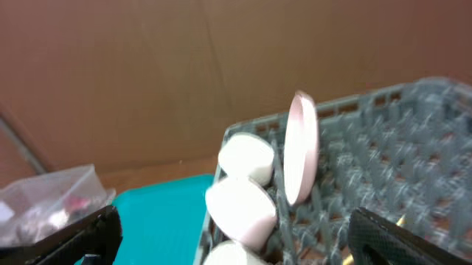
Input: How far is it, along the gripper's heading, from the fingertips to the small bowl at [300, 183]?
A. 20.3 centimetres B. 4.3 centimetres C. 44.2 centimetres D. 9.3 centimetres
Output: A
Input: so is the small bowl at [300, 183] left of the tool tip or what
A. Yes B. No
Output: B
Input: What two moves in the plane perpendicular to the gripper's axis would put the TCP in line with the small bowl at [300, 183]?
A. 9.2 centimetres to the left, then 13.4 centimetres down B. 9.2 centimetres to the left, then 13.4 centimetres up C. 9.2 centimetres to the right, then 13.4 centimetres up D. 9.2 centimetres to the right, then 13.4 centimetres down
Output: D
